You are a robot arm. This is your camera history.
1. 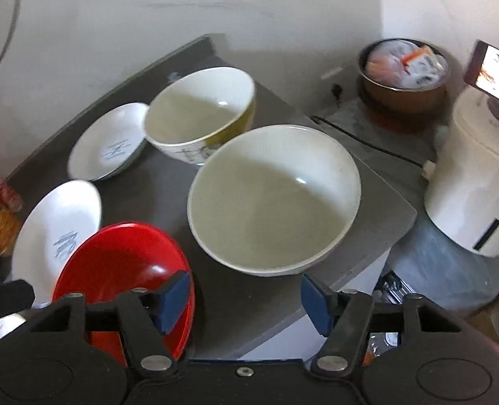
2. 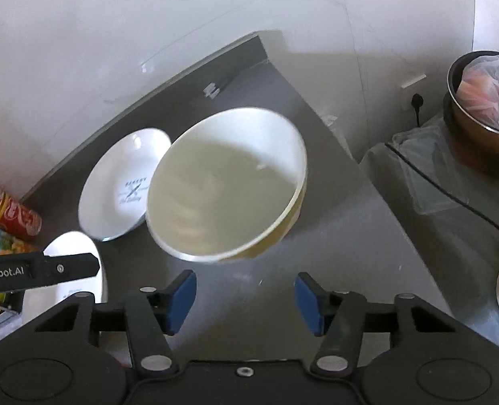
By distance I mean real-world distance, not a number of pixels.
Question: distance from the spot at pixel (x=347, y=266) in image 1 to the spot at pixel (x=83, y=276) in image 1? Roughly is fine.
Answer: As the crow flies, the spot at pixel (x=347, y=266) in image 1 to the spot at pixel (x=83, y=276) in image 1 is 276 mm.

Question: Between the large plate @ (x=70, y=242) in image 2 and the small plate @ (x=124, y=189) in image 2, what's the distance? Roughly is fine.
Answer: The distance from the large plate @ (x=70, y=242) in image 2 to the small plate @ (x=124, y=189) in image 2 is 113 mm.

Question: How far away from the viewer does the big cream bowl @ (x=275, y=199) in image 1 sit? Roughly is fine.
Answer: The z-distance from the camera to the big cream bowl @ (x=275, y=199) in image 1 is 319 mm.

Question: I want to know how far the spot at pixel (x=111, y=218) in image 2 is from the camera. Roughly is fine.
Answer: The spot at pixel (x=111, y=218) in image 2 is at a depth of 389 mm.

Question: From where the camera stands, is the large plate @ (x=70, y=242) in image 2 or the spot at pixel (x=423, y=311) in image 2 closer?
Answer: Looking at the large plate @ (x=70, y=242) in image 2 and the spot at pixel (x=423, y=311) in image 2, what sits nearer the lens is the spot at pixel (x=423, y=311) in image 2.

